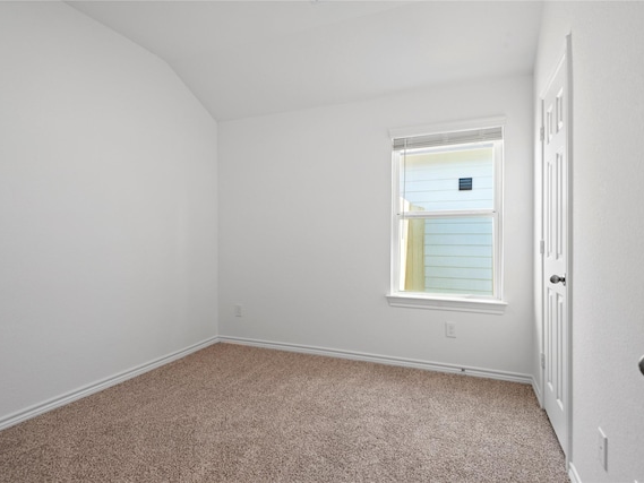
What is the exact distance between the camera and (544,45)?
2.28 m

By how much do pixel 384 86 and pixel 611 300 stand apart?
8.25 ft

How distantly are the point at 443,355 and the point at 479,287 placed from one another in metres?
0.64

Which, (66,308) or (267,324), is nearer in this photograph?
(66,308)

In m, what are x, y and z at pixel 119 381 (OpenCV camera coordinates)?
(-1.56, 1.08, 2.92)

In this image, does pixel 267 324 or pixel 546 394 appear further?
pixel 267 324

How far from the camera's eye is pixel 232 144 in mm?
3930

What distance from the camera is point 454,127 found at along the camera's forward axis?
3.03 m

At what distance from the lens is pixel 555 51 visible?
1.99 m

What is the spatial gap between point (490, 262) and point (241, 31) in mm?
2698

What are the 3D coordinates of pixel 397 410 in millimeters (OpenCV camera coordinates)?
(489, 1085, 2409)

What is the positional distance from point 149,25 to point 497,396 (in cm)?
369

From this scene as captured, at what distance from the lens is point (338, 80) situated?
3.23 meters

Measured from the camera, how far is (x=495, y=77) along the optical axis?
2.90 m

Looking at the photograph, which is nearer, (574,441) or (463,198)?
(574,441)

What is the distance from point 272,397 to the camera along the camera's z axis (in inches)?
103

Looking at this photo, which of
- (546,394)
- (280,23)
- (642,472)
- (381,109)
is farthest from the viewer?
(381,109)

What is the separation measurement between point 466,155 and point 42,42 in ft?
10.2

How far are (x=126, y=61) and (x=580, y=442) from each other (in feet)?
12.4

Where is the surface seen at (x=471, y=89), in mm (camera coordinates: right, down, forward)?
(1197, -1214, 2984)

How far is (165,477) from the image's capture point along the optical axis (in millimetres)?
1748

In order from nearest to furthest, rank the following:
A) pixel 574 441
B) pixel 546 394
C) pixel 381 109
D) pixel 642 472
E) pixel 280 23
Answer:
pixel 642 472
pixel 574 441
pixel 546 394
pixel 280 23
pixel 381 109

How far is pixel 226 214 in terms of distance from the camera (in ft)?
13.0
